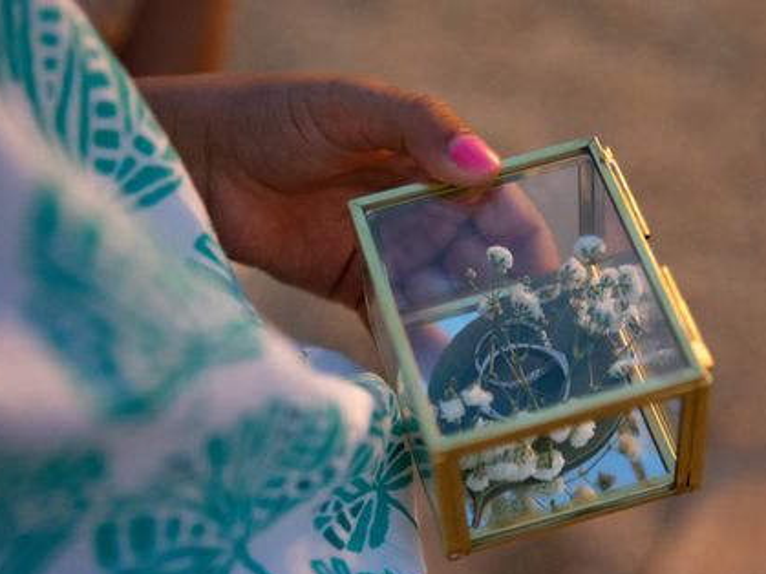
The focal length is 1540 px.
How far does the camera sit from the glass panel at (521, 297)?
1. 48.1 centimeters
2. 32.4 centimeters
2
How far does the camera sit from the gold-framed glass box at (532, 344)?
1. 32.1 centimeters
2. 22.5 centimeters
1
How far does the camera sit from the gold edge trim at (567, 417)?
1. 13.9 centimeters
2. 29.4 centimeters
2
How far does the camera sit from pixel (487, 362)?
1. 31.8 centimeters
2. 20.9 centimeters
1
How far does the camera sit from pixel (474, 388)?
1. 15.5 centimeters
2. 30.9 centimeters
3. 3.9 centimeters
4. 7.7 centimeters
2
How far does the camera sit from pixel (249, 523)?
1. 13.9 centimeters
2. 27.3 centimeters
2
